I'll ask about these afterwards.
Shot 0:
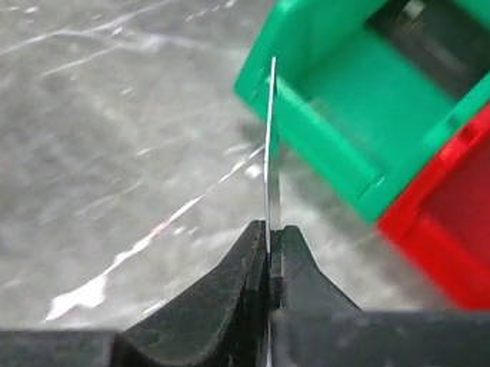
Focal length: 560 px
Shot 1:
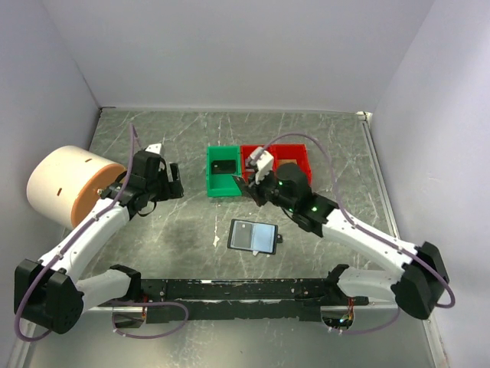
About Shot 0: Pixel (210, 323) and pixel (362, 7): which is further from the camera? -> When pixel (210, 323) and pixel (362, 7) are compared by camera distance, the farther is pixel (362, 7).
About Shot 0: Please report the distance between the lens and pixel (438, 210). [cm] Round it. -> The camera depth at pixel (438, 210) is 34 cm.
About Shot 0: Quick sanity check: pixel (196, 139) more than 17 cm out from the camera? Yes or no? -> Yes
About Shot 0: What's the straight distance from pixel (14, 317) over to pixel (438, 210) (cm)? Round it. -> In the real scene, pixel (14, 317) and pixel (438, 210) are separated by 26 cm, point to point.
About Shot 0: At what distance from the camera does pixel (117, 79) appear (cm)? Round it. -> Relative to the camera, pixel (117, 79) sits at a depth of 39 cm.
